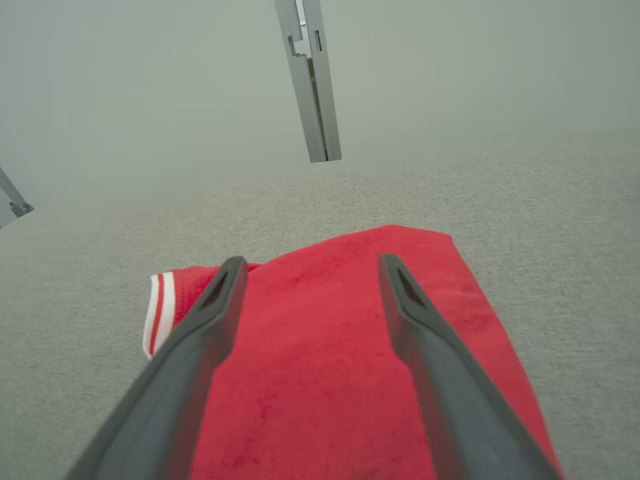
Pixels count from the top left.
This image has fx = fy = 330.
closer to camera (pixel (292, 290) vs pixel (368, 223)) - pixel (292, 290)
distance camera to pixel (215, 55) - 66.3 cm
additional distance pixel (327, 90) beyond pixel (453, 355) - 60.9 cm
